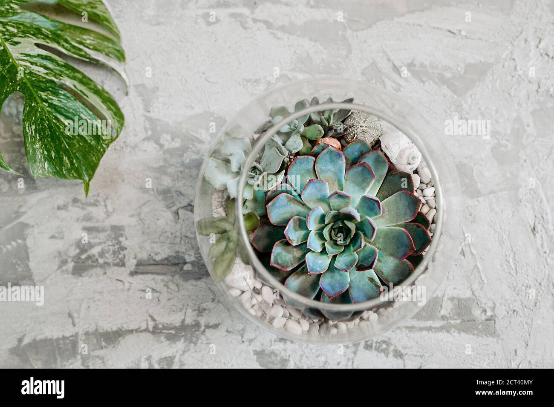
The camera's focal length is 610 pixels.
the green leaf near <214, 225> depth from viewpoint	47.5 centimeters.
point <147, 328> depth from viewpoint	58.5 centimeters.
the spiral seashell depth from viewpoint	47.1 centimeters.
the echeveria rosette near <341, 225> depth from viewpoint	43.7 centimeters.
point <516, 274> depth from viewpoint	59.7 centimeters.
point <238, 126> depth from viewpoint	48.2 centimeters.
